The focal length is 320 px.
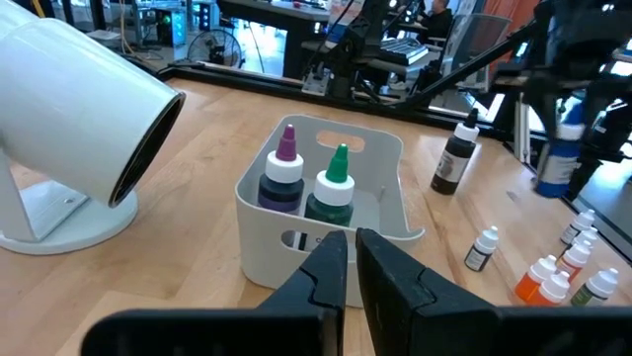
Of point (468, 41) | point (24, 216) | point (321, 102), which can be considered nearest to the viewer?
point (24, 216)

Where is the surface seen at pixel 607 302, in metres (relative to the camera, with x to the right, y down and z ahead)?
(0.285, 0.119, 0.313)

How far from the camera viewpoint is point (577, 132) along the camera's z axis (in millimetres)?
371

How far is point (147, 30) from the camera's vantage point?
4203 millimetres

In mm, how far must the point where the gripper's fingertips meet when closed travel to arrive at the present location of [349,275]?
138

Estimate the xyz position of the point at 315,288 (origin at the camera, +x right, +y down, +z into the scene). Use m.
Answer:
(-0.001, 0.022, 0.066)

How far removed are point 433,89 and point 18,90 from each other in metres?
0.674

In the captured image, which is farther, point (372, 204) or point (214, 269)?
point (372, 204)

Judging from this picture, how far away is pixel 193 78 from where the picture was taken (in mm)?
702

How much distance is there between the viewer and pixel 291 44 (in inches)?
42.57

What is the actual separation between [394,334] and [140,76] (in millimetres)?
250

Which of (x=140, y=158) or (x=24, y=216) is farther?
(x=140, y=158)

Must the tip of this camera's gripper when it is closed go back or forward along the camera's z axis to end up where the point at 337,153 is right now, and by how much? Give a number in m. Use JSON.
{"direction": "forward", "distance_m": 0.108}

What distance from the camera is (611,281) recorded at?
0.900 feet

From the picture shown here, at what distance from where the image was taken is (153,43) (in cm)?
427.3

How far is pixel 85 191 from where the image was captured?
23.1 centimetres

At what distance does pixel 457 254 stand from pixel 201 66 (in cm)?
67.2

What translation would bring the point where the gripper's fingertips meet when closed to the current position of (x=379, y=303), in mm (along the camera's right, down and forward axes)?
(5, 11, -29)

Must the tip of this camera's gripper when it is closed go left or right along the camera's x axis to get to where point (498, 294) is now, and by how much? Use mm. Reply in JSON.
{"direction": "right", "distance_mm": 158}

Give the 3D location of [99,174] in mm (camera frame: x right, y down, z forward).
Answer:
(-151, -5, 218)

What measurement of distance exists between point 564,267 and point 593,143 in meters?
0.564

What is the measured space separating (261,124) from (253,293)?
35.6 centimetres

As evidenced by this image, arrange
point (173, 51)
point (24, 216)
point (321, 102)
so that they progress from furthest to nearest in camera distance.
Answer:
point (173, 51)
point (321, 102)
point (24, 216)

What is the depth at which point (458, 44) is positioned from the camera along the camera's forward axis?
3.183 m

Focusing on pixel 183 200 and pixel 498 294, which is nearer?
pixel 498 294

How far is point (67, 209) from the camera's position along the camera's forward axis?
27.7 cm

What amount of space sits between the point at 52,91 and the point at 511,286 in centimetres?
40.4
